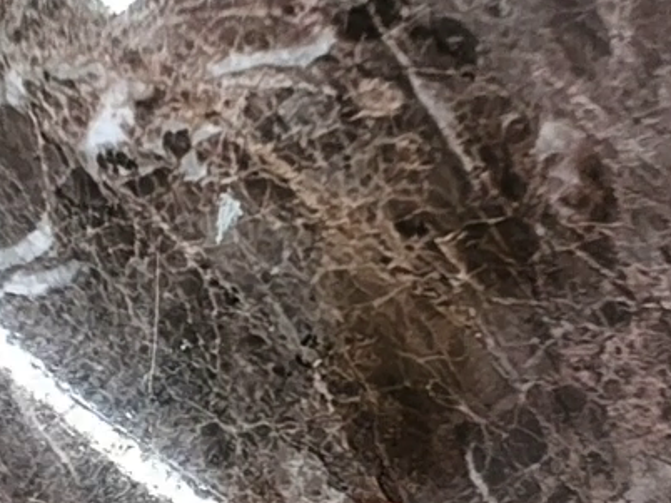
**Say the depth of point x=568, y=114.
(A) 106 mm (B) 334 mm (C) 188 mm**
A

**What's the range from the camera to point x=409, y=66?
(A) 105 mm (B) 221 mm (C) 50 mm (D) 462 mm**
A

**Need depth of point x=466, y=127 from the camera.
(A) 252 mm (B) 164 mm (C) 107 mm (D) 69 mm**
C

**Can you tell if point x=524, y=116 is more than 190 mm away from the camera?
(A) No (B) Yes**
A

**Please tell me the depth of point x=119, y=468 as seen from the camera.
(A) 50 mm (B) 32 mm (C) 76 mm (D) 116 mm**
D

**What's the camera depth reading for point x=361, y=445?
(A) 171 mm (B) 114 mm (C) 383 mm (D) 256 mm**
B

